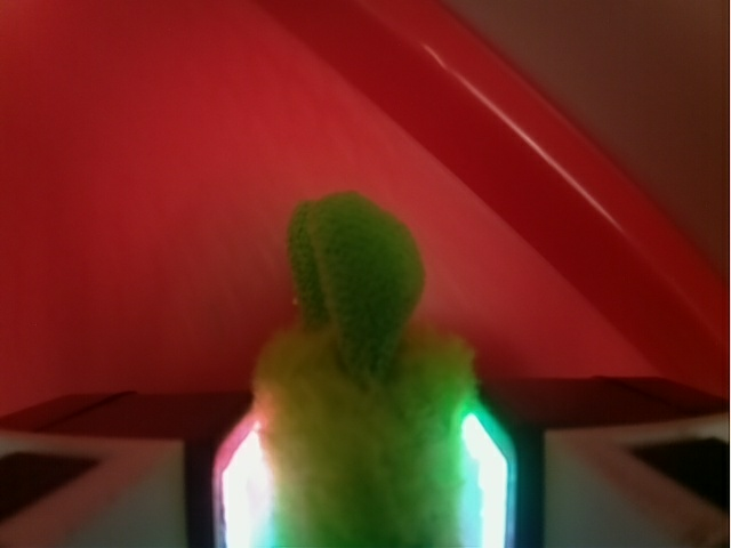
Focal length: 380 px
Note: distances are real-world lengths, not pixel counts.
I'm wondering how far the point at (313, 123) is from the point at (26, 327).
9 cm
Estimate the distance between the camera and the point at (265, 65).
10 cm
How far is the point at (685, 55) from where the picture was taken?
11 cm
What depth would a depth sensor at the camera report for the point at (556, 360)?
10 cm
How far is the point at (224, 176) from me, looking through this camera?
10 cm
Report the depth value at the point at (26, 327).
9 cm
